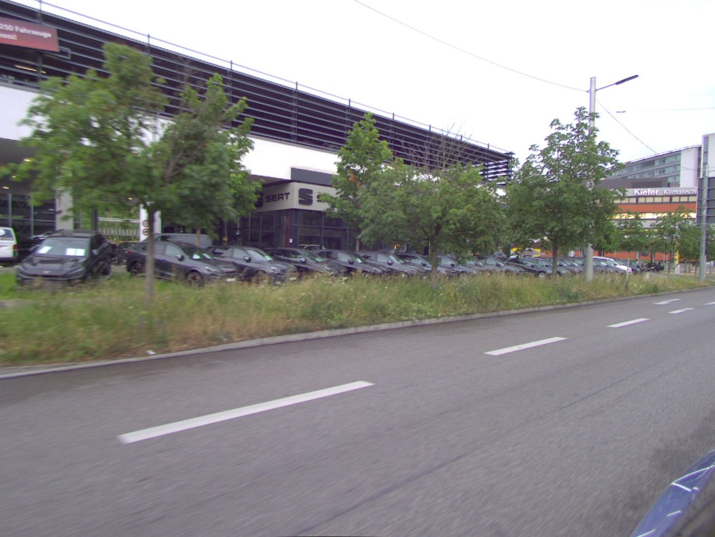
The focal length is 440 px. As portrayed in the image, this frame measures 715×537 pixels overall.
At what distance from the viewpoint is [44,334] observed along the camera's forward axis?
6.75 m

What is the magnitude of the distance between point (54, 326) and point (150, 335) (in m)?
1.47

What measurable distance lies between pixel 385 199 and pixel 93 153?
836 centimetres

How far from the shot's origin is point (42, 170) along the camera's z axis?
274 inches

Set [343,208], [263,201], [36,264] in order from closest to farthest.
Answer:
1. [36,264]
2. [343,208]
3. [263,201]

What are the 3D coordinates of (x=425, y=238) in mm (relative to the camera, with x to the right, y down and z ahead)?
(2266, -983, 15103)

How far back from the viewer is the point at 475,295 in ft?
46.7

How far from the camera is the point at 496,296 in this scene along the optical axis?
15632mm

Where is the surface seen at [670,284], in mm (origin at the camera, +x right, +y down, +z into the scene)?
(19881, 958, 29659)

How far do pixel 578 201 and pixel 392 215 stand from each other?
32.9 ft

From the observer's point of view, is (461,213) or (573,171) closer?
(461,213)

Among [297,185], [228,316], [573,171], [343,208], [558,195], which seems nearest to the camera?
[228,316]

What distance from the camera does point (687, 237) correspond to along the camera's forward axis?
3478 cm

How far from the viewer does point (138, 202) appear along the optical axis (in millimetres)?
8617

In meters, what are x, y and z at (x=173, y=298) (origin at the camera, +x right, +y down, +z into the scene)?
(-3.89, 0.62, 9.14)

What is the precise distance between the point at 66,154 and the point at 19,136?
152 cm

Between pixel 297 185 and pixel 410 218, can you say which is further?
pixel 297 185

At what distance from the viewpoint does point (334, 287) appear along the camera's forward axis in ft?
35.0

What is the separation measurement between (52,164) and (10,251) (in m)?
18.7

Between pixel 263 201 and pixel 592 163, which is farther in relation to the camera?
pixel 263 201

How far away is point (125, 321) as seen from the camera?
762 centimetres

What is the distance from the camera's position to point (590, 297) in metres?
19.7

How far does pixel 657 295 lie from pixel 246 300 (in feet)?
80.5
